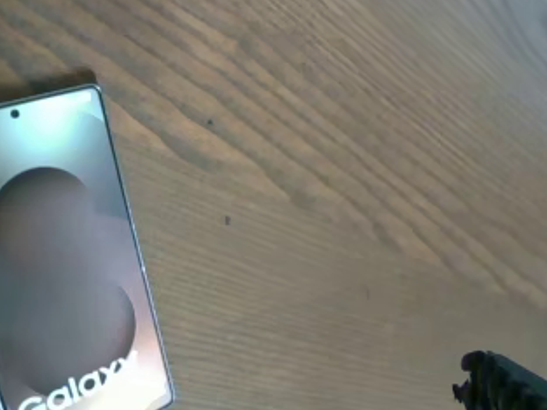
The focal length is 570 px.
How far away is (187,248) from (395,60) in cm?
20.1

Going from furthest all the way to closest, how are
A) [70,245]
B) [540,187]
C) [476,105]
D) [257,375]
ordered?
[540,187] > [476,105] > [257,375] > [70,245]

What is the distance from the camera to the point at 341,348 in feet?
1.27

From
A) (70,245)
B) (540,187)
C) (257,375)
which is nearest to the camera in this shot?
(70,245)

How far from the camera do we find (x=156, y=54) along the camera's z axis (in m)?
0.27

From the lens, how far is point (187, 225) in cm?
29.2

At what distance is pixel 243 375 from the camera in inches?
13.01

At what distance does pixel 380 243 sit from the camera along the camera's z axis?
1.317ft

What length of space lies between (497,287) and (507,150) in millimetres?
119

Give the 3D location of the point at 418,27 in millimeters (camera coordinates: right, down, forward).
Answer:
(101, -125, 404)

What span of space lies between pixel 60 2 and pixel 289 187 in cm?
16.3

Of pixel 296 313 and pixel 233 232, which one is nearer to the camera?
pixel 233 232

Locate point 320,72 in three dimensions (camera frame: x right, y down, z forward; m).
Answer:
(0.028, -0.080, 0.344)

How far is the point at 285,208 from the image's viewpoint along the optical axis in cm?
33.7

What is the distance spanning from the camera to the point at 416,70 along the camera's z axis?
16.05 inches

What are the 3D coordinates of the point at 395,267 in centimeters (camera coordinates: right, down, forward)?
(8.6, 4.4, 41.7)

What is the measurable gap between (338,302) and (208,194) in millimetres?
130

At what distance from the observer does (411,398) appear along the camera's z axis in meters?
0.45

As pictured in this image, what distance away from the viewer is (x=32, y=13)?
0.744 feet

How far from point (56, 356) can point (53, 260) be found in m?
0.04

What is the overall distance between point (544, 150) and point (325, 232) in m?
0.30

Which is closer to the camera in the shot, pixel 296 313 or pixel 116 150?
pixel 116 150

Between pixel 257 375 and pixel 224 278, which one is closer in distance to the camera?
pixel 224 278
